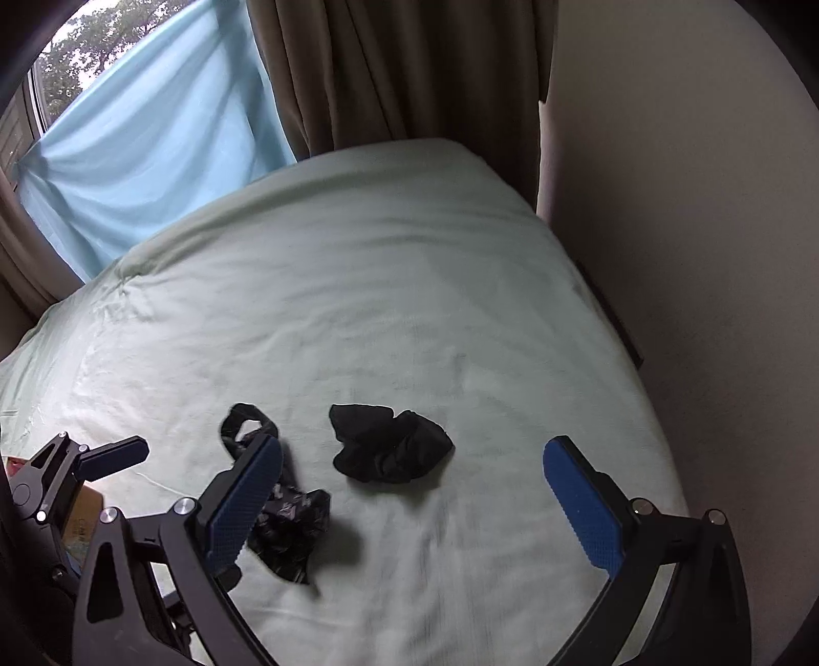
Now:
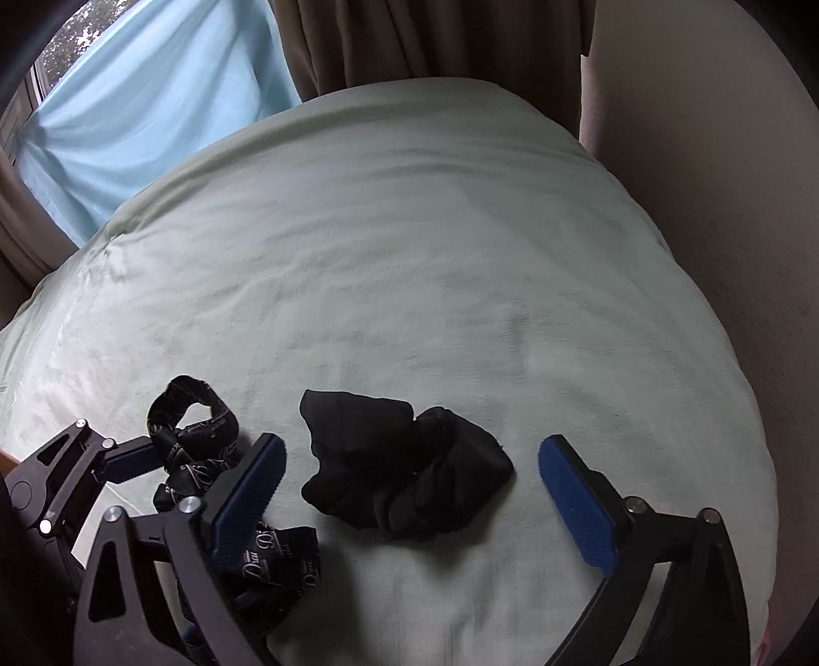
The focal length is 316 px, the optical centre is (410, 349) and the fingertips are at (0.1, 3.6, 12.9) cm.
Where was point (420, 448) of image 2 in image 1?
[397, 432]
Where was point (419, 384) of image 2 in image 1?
[399, 399]
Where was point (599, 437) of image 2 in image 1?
[506, 426]
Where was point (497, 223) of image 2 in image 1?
[450, 285]
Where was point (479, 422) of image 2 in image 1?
[432, 419]
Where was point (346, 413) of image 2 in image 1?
[358, 416]
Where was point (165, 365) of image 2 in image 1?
[213, 393]
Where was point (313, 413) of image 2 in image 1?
[339, 418]
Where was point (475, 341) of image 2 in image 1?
[432, 372]
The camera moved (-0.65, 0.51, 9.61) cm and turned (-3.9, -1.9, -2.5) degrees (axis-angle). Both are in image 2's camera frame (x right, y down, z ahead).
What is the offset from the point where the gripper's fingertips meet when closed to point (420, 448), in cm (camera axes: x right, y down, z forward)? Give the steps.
Match in image 1: (397, 432)
Lens distortion: small
Corrected for the turn = (397, 432) rotated by (3.9, 1.9, 2.5) degrees = (405, 409)
Disparity in y = 409 − 448 = -39 px
Pixels from centre = 409 − 349 = 60 px
Depth = (focal length × move down − pixels from centre × move ahead) / disparity = (316 × 0.51 − 60 × 9.61) / (-39) = (161.16 − 576.6) / (-39) = -415.44 / (-39) = 10.7 cm
Right of the camera ≈ 0.3 cm
Down from the camera ≈ 3.5 cm
From the fingertips = (right, down, depth) − fingertips = (0.3, 3.5, 10.7) − (0.1, 3.6, 12.9) = (0.2, -0.1, -2.2) cm
Between the fingers? yes
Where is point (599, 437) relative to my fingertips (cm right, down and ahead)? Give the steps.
Match in image 1: (506, 426)
Lens distortion: too large to triangulate
Estimated depth ≈ 11.1 cm
Right of the camera ≈ 7.9 cm
Down from the camera ≈ 3.6 cm
From the fingertips = (right, down, depth) − fingertips = (7.9, 3.6, 11.1) − (0.1, 3.6, 12.9) = (7.8, 0.0, -1.8) cm
Between the fingers? no
